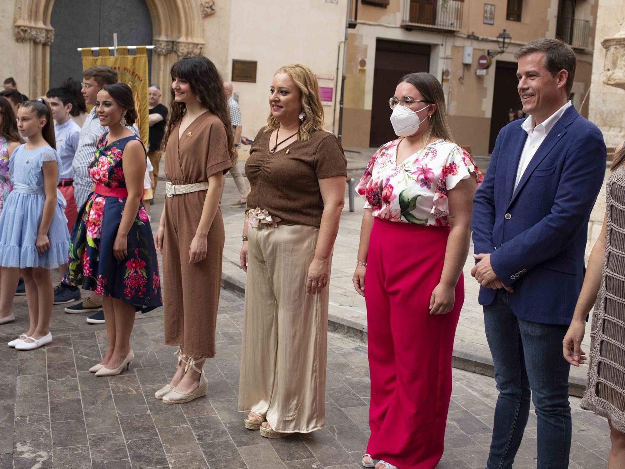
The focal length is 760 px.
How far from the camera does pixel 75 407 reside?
14.8 ft

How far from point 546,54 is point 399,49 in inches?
979

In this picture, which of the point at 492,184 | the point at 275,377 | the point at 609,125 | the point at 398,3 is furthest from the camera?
the point at 398,3

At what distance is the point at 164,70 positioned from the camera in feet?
62.0

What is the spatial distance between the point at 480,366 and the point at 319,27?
16.6m

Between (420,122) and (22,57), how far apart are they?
48.5 ft

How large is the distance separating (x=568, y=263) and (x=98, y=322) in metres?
4.22

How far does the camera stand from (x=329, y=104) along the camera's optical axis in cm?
2173

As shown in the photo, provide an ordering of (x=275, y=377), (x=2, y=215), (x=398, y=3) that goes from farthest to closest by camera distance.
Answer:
(x=398, y=3) → (x=2, y=215) → (x=275, y=377)

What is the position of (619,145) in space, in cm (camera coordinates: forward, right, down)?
(294, 120, -35)

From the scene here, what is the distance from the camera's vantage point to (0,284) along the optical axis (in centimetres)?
608

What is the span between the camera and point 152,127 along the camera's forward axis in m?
10.7

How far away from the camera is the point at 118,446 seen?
157 inches

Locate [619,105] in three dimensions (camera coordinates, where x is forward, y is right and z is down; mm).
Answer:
(11605, 4734, -1986)

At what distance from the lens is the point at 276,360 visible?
425 centimetres

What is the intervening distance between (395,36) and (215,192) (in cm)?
2347

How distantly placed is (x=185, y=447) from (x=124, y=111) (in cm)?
227

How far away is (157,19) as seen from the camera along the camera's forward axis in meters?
18.7

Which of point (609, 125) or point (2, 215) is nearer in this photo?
point (2, 215)

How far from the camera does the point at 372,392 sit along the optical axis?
391cm

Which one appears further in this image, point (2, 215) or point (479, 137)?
point (479, 137)

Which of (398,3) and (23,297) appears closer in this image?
(23,297)

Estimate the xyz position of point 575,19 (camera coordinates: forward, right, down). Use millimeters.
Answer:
(30206, 10547, -8620)
